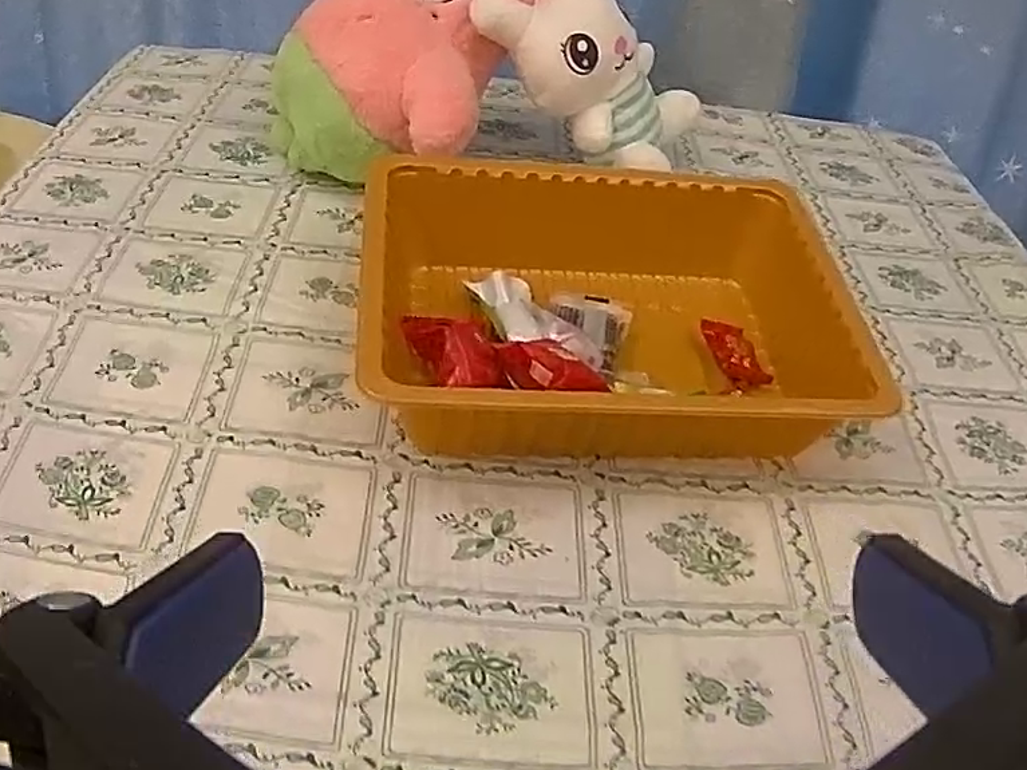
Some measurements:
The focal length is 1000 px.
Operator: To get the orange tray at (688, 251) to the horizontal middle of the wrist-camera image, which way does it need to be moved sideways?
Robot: left
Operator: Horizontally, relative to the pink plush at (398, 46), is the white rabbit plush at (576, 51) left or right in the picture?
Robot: right
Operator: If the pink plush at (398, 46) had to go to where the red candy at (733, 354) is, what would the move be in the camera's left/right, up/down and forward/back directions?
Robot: right by 0.207 meters, down by 0.200 meters, back by 0.076 meters
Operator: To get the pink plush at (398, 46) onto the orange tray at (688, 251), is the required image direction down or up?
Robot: down
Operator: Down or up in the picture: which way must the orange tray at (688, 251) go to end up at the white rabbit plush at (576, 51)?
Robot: up
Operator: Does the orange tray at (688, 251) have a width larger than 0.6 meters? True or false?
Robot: false
